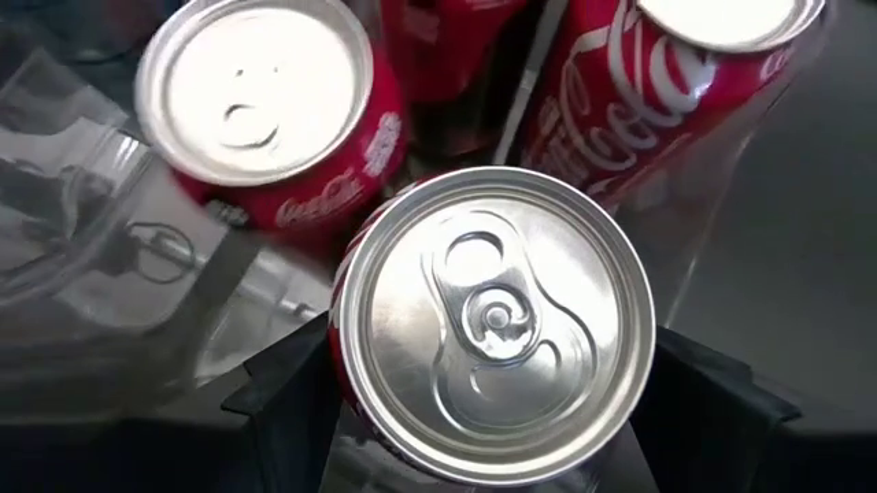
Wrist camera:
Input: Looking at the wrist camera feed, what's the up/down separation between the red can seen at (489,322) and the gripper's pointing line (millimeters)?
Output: up 16 mm
